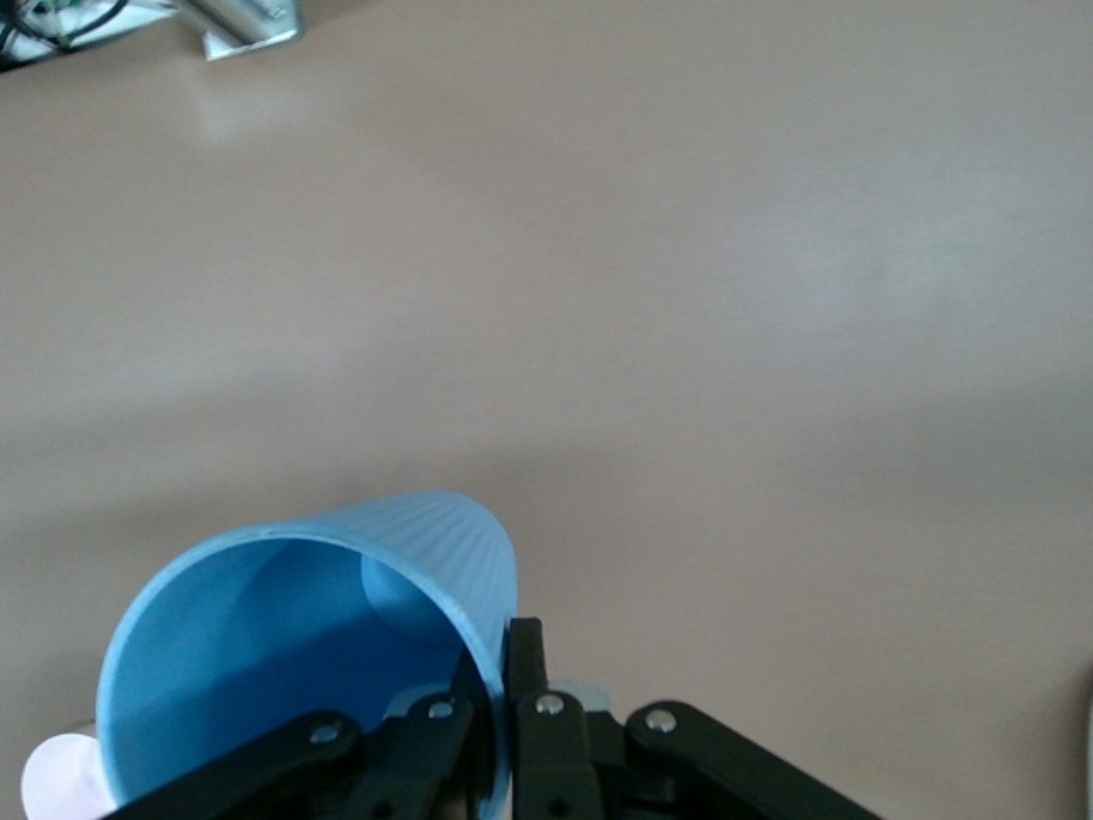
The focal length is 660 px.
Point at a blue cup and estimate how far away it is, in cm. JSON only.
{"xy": [350, 607], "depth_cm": 22.2}
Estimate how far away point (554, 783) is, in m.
0.09
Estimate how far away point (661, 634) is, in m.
0.54
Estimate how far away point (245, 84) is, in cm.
55.9
